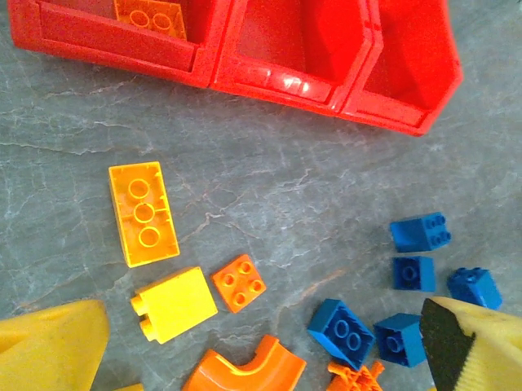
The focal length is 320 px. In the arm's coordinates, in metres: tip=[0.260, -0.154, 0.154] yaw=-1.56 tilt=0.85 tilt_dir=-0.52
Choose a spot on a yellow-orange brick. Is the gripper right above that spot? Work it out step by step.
Yellow-orange brick: pixel (143, 213)
Spot straight below the gripper: (169, 297)
Gap right in the picture ~ -0.016 m
Gap up in the picture ~ 0.051 m
Picture right, in the arm's axes = (cos(yaw), sin(yaw)) = (cos(-1.56), sin(-1.56)) = (0.011, -1.000)
Picture up, in the arm's axes = (-sin(yaw), cos(yaw)) = (1.000, 0.011)
Move = gap right * picture right + gap up * picture up = -0.016 * (0.011, -1.000) + 0.051 * (1.000, 0.011) = (0.051, 0.017) m
Target = tip + move = (0.260, -0.154) + (0.051, 0.017) = (0.311, -0.137) m
Distance to move = sqrt(0.051**2 + 0.017**2) = 0.054 m
Lined up (within 0.02 m)? 0.054 >= 0.02, so no
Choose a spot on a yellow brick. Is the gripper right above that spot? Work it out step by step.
Yellow brick: pixel (174, 305)
Spot straight below the gripper: (169, 297)
Gap right in the picture ~ 0.004 m
Gap up in the picture ~ -0.005 m
Picture right, in the arm's axes = (cos(yaw), sin(yaw)) = (cos(-1.56), sin(-1.56)) = (0.011, -1.000)
Picture up, in the arm's axes = (-sin(yaw), cos(yaw)) = (1.000, 0.011)
Move = gap right * picture right + gap up * picture up = 0.004 * (0.011, -1.000) + (-0.005) * (1.000, 0.011) = (-0.005, -0.004) m
Target = tip + move = (0.260, -0.154) + (-0.005, -0.004) = (0.255, -0.158) m
Distance to move = sqrt((-0.005)**2 + (-0.004)**2) = 0.006 m
Lined up (within 0.02 m)? 0.006 < 0.02, so yes
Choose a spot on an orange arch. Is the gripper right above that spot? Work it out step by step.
Orange arch: pixel (245, 371)
Spot straight below the gripper: (169, 297)
Gap right in the picture ~ 0.057 m
Gap up in the picture ~ -0.051 m
Picture right, in the arm's axes = (cos(yaw), sin(yaw)) = (cos(-1.56), sin(-1.56)) = (0.011, -1.000)
Picture up, in the arm's axes = (-sin(yaw), cos(yaw)) = (1.000, 0.011)
Move = gap right * picture right + gap up * picture up = 0.057 * (0.011, -1.000) + (-0.051) * (1.000, 0.011) = (-0.050, -0.058) m
Target = tip + move = (0.260, -0.154) + (-0.050, -0.058) = (0.210, -0.212) m
Distance to move = sqrt((-0.050)**2 + (-0.058)**2) = 0.077 m
Lined up (within 0.02 m)? 0.077 >= 0.02, so no
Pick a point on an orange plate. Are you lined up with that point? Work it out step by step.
Orange plate: pixel (238, 282)
Spot straight below the gripper: (169, 297)
Gap right in the picture ~ 0.056 m
Gap up in the picture ~ 0.007 m
Picture right, in the arm's axes = (cos(yaw), sin(yaw)) = (cos(-1.56), sin(-1.56)) = (0.011, -1.000)
Picture up, in the arm's axes = (-sin(yaw), cos(yaw)) = (1.000, 0.011)
Move = gap right * picture right + gap up * picture up = 0.056 * (0.011, -1.000) + 0.007 * (1.000, 0.011) = (0.008, -0.056) m
Target = tip + move = (0.260, -0.154) + (0.008, -0.056) = (0.268, -0.210) m
Distance to move = sqrt(0.008**2 + (-0.056)**2) = 0.057 m
Lined up (within 0.02 m)? 0.057 >= 0.02, so no
